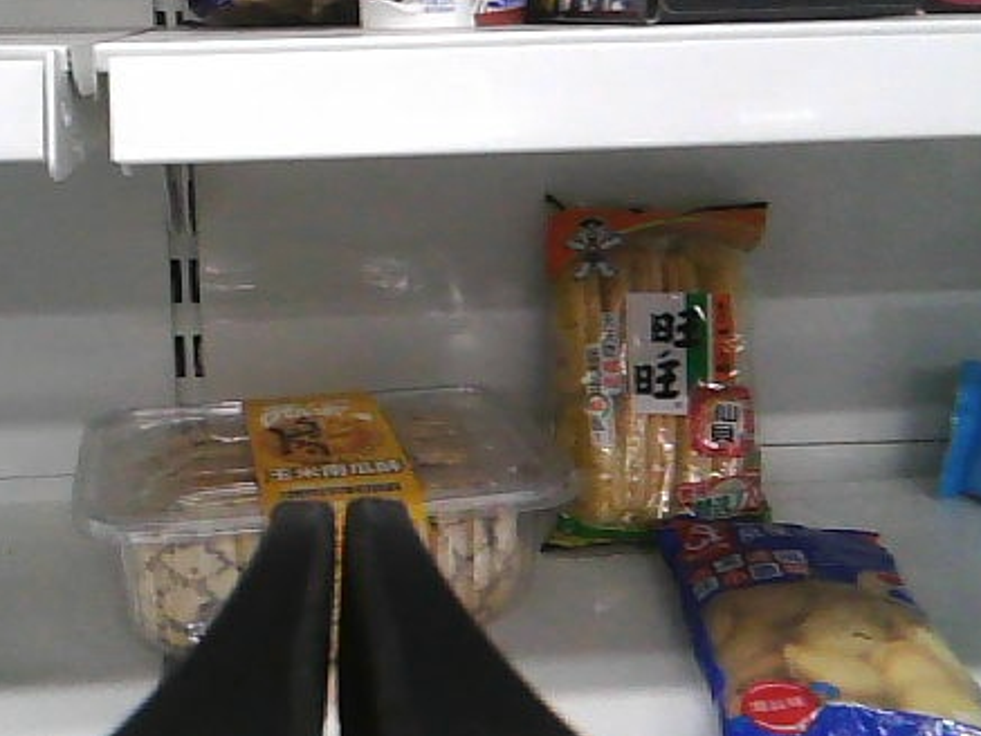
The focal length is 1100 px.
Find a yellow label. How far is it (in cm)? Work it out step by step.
Position in the image: (328, 449)
Endpoints: (257, 469), (407, 457)
Apparent span = √((407 - 257)² + (469 - 457)²) = 150 px
Physical span ≈ 7.2 cm
Distance = focal length × physical span / apparent span = 1100 × 7.2 / 150 = 52.8 cm
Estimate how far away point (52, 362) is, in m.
0.679
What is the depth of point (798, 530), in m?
0.571
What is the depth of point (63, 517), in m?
0.680
